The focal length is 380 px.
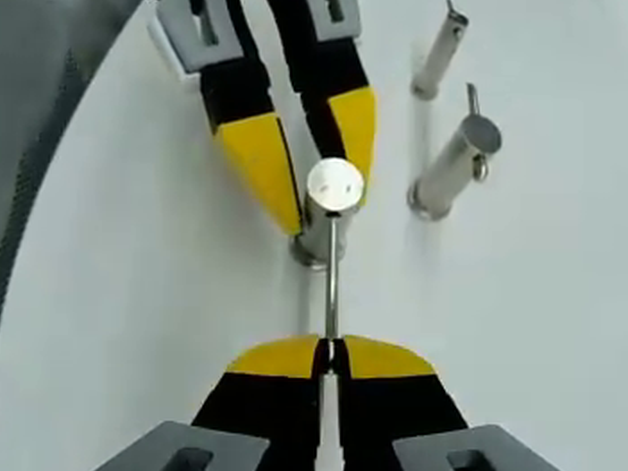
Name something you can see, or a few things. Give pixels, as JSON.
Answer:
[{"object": "thin cotter pin", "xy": [331, 271]}]

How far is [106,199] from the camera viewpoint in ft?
0.592

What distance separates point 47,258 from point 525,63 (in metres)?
0.363

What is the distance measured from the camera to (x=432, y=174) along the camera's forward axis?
17.6cm

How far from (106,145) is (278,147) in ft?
0.409

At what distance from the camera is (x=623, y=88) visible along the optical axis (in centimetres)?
26.8

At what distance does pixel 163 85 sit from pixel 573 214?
0.910 feet

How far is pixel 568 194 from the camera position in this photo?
0.212 meters

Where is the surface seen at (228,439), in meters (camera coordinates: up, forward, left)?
(-0.038, 0.061, 0.015)

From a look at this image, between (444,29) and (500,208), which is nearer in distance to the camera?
(444,29)

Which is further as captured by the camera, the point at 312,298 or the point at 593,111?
the point at 593,111

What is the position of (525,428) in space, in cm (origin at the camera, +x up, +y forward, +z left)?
(-10.7, 15.9, -10.8)

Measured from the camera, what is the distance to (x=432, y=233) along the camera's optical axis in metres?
0.193

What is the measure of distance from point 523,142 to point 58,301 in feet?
0.965

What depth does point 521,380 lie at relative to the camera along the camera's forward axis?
16.9 centimetres

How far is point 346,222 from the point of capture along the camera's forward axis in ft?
0.438

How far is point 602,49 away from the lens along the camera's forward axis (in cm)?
28.9

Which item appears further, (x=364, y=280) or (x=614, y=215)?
(x=614, y=215)
